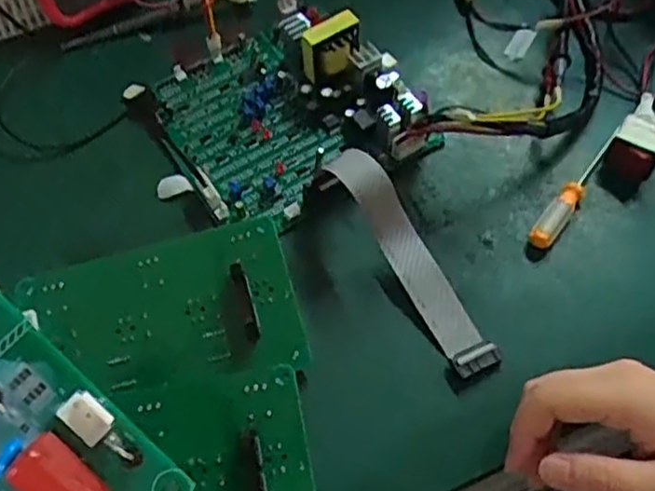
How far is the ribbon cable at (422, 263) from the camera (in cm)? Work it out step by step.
Edges: (342, 152), (484, 369)
Physical size across the view ≈ 16.2 cm
Size in the image = sqrt((484 - 342)^2 + (369 - 152)^2) = 259 px
Focal length ≈ 690 px
Distance from the camera = focal length * physical size / size in the image = 690 * 16.2 / 259 = 43.2 cm
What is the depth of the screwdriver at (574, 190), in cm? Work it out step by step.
Edges: (619, 125), (532, 247)
Physical size across the view ≈ 10.3 cm
Size in the image = sqrt((619 - 532)^2 + (247 - 125)^2) = 150 px
Distance from the camera = focal length * physical size / size in the image = 690 * 10.3 / 150 = 47.4 cm
